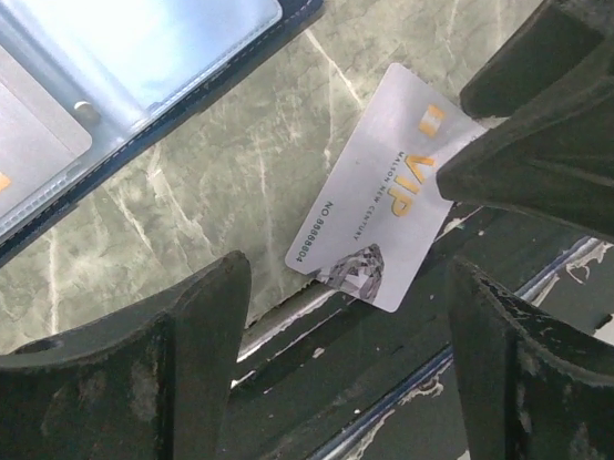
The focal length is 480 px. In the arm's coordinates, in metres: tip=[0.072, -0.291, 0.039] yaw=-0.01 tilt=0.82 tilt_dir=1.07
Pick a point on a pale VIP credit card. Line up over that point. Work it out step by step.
Pale VIP credit card: at (371, 226)
Where the gripper would land: (309, 240)
Gap right in the picture ≈ 0.025 m
Gap up in the picture ≈ 0.003 m
Picture right, in the arm's axes = (cos(yaw), sin(yaw)) = (cos(-0.01), sin(-0.01)) = (1.000, -0.010)
Picture up, in the arm's axes = (-sin(yaw), cos(yaw)) = (0.010, 1.000)
Move = gap right * picture right + gap up * picture up = 0.025 * (1.000, -0.010) + 0.003 * (0.010, 1.000) = (0.025, 0.003) m
Goal = tip + move = (0.072, -0.291) + (0.025, 0.003) = (0.097, -0.288) m
Length of the move = sqrt(0.025^2 + 0.003^2) = 0.025 m
Already lined up (within 0.02 m)? 0.025 >= 0.02, so no
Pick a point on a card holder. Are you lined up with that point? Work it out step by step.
Card holder: at (136, 63)
Where the gripper would land: (309, 240)
Gap right in the picture ≈ -0.056 m
Gap up in the picture ≈ 0.058 m
Picture right, in the arm's axes = (cos(yaw), sin(yaw)) = (cos(-0.01), sin(-0.01)) = (1.000, -0.010)
Picture up, in the arm's axes = (-sin(yaw), cos(yaw)) = (0.010, 1.000)
Move = gap right * picture right + gap up * picture up = -0.056 * (1.000, -0.010) + 0.058 * (0.010, 1.000) = (-0.055, 0.059) m
Goal = tip + move = (0.072, -0.291) + (-0.055, 0.059) = (0.017, -0.232) m
Length of the move = sqrt((-0.055)^2 + 0.059^2) = 0.081 m
Lined up (within 0.02 m)? 0.081 >= 0.02, so no
